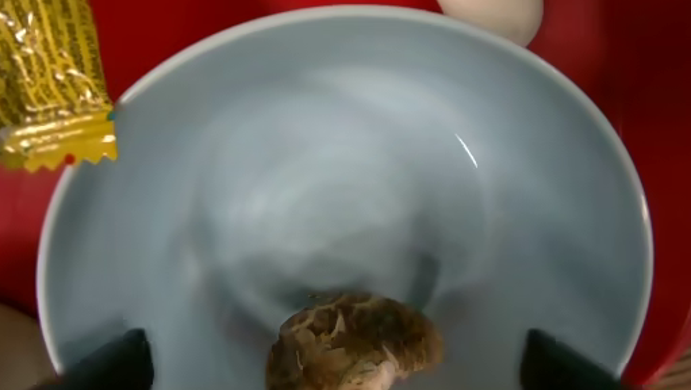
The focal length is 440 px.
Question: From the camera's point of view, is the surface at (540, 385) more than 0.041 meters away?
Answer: Yes.

